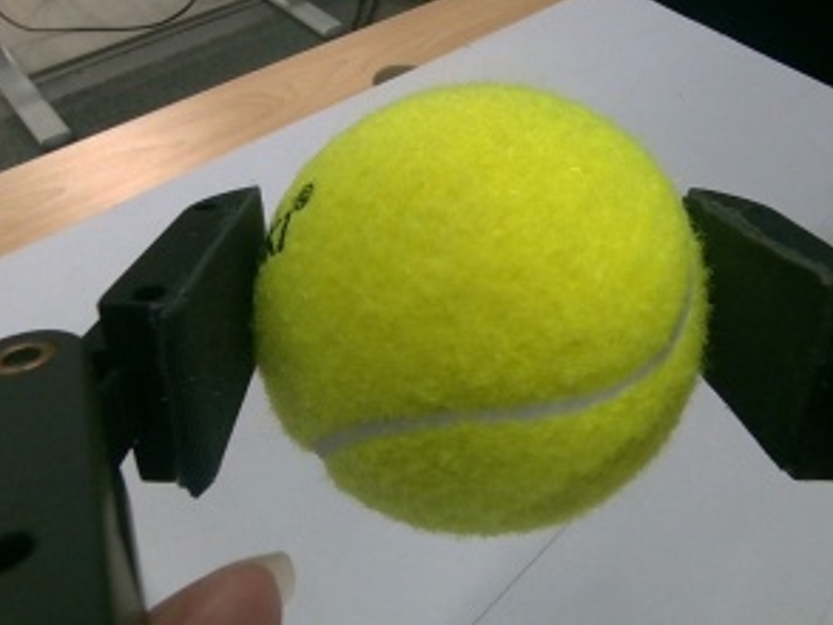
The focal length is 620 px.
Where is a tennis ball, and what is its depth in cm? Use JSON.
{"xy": [479, 279], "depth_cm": 7.8}
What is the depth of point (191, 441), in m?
0.081
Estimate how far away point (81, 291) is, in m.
0.321
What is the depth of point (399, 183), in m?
0.084
